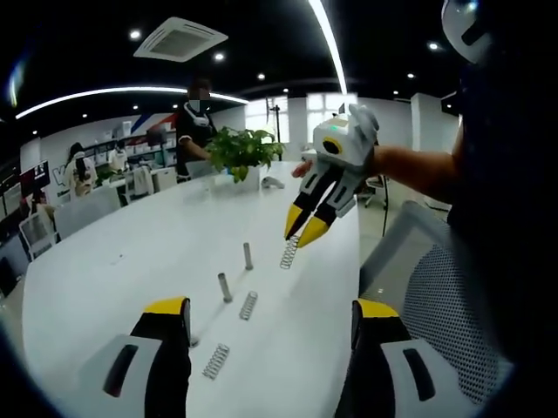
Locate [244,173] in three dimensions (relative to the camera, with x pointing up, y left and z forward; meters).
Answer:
(0.197, 0.145, 0.840)

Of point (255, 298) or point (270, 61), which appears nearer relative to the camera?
point (255, 298)

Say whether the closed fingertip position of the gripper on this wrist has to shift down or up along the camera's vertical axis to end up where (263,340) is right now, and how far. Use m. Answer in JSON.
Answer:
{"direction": "down", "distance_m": 0.113}

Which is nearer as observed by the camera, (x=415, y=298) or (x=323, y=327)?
(x=415, y=298)

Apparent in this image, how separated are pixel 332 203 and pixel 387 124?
5372 millimetres

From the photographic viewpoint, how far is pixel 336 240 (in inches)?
17.48

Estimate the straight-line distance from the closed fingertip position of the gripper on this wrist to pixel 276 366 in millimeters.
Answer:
140

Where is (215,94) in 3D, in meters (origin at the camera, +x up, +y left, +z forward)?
(3.451, 1.701, 4.225)

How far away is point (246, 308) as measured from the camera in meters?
0.27

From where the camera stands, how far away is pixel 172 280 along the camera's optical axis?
31.9 centimetres

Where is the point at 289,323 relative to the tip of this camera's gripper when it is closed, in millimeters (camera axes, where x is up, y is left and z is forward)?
(-99, -17, 121)

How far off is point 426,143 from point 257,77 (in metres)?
4.40

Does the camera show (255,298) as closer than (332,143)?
No

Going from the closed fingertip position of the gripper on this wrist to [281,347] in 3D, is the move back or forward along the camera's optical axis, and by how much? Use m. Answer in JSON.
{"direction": "forward", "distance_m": 0.083}

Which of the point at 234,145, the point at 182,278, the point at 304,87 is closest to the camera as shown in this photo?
the point at 182,278

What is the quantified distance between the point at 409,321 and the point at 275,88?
5.50 metres

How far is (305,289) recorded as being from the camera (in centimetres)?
30.1

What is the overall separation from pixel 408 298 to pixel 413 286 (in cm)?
1.7

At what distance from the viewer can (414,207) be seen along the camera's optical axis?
0.24 m

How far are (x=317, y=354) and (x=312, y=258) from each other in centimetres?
22.2

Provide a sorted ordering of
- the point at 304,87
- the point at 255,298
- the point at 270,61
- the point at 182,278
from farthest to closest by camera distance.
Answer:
the point at 304,87 → the point at 270,61 → the point at 182,278 → the point at 255,298

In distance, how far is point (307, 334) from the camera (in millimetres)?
216

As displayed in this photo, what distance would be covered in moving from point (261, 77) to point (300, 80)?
98.8 cm

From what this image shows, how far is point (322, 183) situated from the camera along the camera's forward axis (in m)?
0.25

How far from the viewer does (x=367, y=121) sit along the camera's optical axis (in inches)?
7.04

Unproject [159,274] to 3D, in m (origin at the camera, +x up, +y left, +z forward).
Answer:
(-0.130, 0.254, 0.333)

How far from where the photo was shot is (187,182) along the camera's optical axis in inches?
50.76
